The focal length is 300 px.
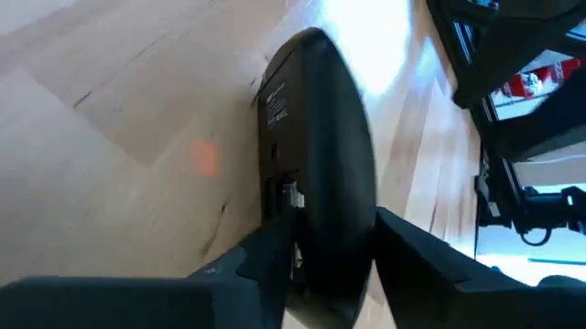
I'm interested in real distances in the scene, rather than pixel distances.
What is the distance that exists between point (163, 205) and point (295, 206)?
4.2 cm

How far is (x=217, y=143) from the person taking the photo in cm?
11.0

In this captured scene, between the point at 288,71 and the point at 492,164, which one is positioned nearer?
the point at 288,71

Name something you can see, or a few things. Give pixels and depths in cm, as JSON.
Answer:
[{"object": "mouse", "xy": [316, 155], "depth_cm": 8.2}]

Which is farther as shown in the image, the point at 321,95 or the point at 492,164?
the point at 492,164

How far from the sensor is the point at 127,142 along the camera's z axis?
88 millimetres

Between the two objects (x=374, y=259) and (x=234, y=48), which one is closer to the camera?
(x=374, y=259)

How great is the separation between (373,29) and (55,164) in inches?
8.50

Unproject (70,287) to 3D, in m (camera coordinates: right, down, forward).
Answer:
(-0.028, 0.015, 0.036)

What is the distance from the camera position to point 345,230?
7.8 centimetres

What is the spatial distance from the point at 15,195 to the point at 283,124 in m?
0.072

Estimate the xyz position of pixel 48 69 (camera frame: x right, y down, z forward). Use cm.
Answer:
(-6.4, -2.5, 7.6)

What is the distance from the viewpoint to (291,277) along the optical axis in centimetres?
8.9

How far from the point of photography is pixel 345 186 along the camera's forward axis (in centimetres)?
7.9

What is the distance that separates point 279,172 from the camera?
102 millimetres

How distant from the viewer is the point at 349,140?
82 millimetres

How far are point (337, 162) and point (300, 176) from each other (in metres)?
0.013

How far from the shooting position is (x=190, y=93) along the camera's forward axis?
4.14 inches
